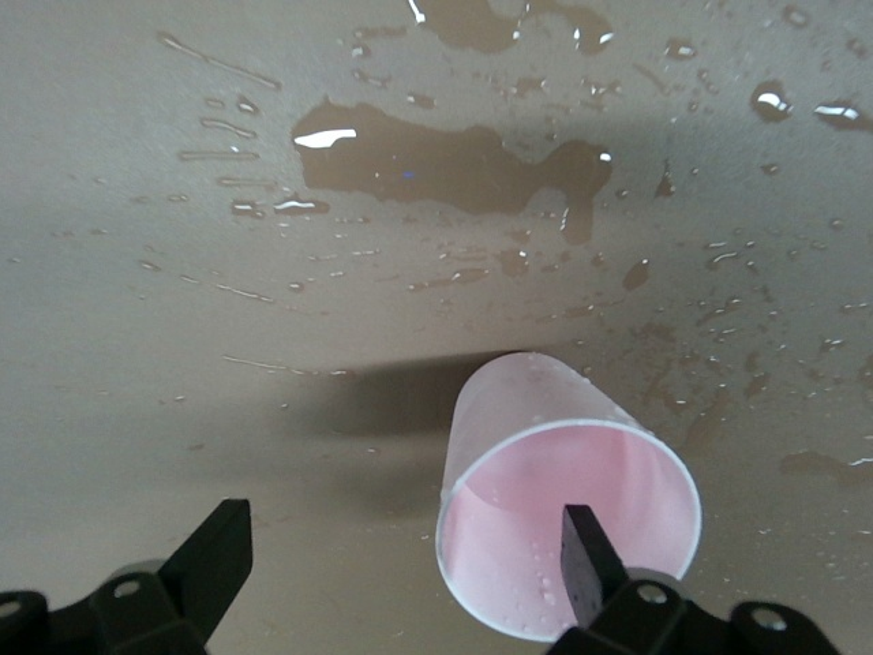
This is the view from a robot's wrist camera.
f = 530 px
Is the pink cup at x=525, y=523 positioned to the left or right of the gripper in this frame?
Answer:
right
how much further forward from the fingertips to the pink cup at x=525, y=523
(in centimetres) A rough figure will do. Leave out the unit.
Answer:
4
